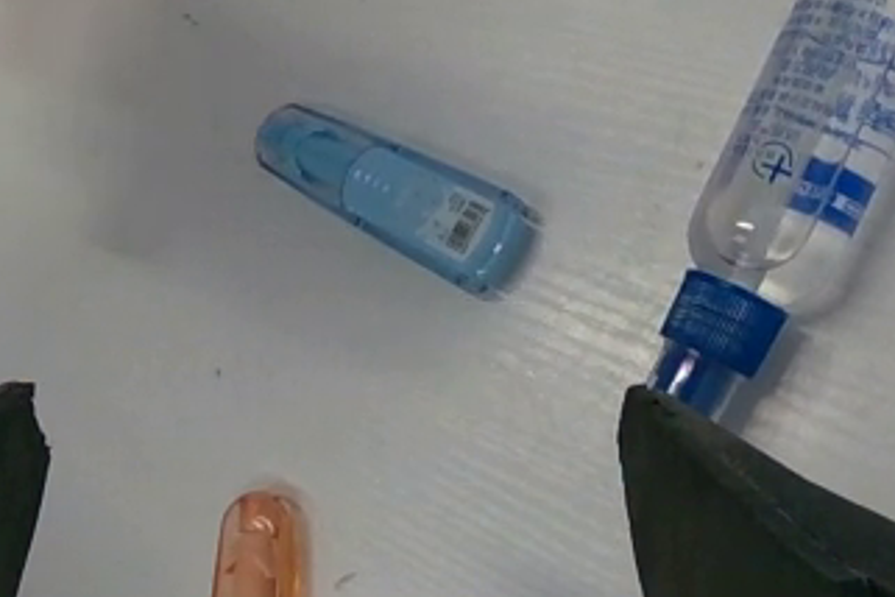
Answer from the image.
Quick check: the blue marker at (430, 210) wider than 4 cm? No
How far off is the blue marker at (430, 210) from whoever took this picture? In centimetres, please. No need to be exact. About 28 cm
